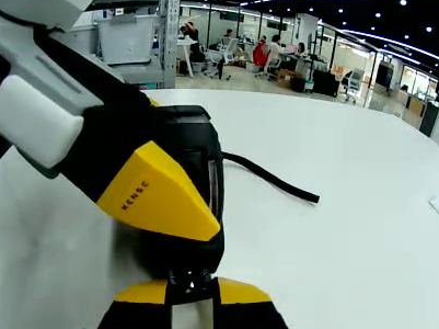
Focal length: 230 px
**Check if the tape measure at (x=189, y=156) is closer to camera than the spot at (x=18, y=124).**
No

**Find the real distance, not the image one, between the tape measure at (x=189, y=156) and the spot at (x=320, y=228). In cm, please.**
Roughly 13.5 centimetres

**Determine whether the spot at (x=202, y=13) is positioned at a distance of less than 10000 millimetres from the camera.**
Yes

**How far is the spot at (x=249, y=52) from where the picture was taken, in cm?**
Roughly 539.6 centimetres

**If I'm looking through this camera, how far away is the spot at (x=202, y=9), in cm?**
Roughly 529.1 centimetres

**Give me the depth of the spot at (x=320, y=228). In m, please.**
Roughly 0.178 metres

